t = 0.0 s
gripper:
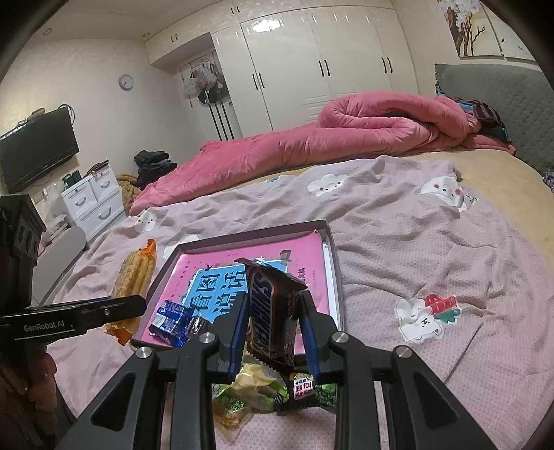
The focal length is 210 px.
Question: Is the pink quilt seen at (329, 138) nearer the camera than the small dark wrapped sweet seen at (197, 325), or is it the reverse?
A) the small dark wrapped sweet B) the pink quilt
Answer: A) the small dark wrapped sweet

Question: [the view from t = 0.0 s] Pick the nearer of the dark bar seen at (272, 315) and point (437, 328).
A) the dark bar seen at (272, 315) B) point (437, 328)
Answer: A) the dark bar seen at (272, 315)

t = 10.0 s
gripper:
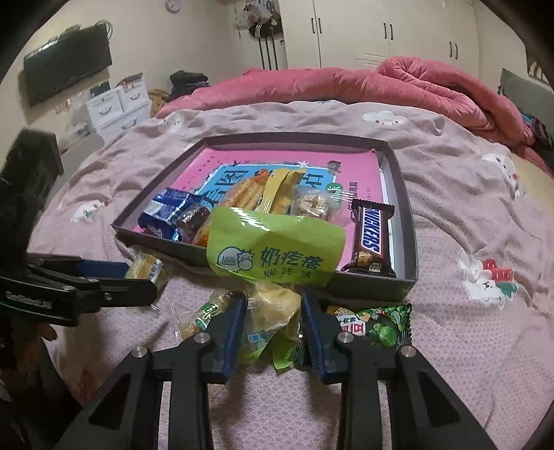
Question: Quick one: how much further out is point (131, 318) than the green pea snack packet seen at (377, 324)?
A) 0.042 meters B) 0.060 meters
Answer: A) 0.042 meters

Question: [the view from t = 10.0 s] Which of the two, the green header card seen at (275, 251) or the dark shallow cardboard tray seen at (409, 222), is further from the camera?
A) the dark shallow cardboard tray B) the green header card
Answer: A) the dark shallow cardboard tray

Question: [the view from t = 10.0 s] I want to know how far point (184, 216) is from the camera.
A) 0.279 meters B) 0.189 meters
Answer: B) 0.189 meters

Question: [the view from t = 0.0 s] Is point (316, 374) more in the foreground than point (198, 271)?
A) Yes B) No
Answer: A) Yes

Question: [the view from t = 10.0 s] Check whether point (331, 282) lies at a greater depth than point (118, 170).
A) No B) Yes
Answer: A) No

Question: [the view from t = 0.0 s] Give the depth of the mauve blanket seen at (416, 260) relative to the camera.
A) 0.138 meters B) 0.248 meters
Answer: B) 0.248 meters

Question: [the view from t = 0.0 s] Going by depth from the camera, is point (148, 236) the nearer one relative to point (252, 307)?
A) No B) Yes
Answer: A) No

